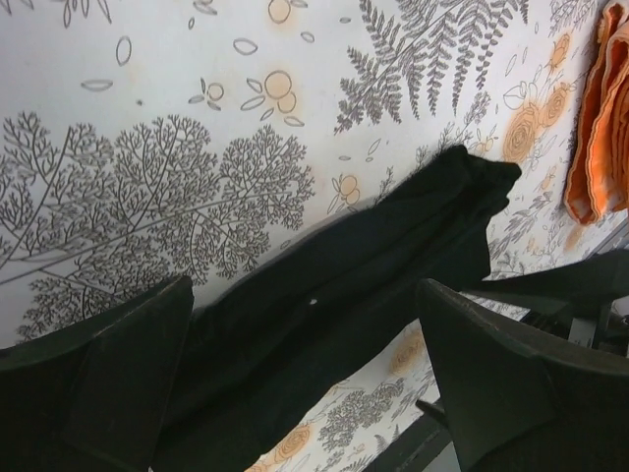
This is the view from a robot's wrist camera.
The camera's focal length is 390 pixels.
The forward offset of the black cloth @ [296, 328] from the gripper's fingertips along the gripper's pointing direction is 0.005 m.
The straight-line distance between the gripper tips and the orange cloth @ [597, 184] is 0.308 m.
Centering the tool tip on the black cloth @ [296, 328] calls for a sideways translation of 0.004 m to the left.
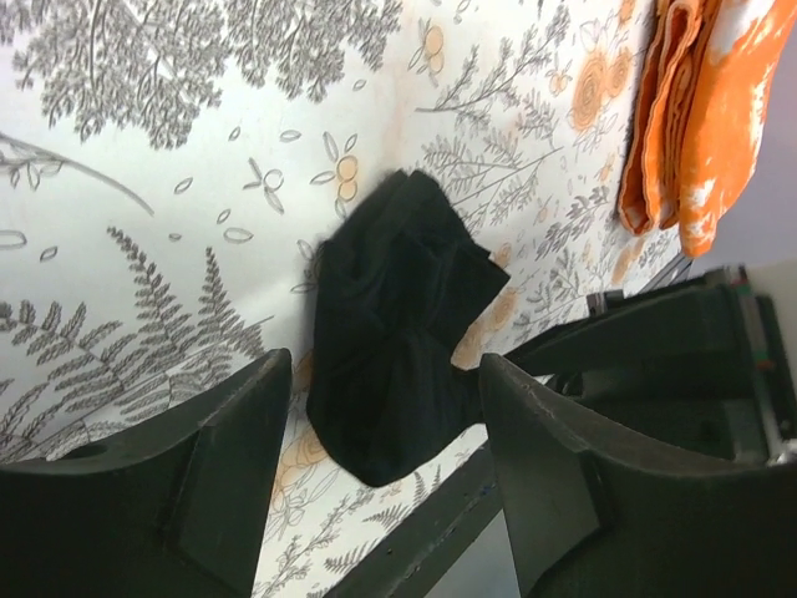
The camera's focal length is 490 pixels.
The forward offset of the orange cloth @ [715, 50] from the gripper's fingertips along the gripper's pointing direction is 0.245 m.
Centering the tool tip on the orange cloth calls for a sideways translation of 0.211 m to the right.
